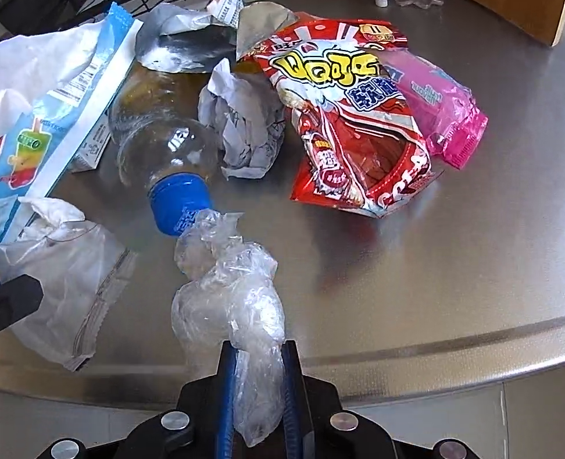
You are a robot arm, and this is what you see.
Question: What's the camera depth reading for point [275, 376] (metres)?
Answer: 0.107

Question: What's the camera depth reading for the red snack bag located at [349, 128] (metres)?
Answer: 0.177

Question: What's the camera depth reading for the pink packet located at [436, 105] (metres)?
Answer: 0.193

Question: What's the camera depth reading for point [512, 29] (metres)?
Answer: 0.268

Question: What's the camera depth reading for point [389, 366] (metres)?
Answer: 0.150

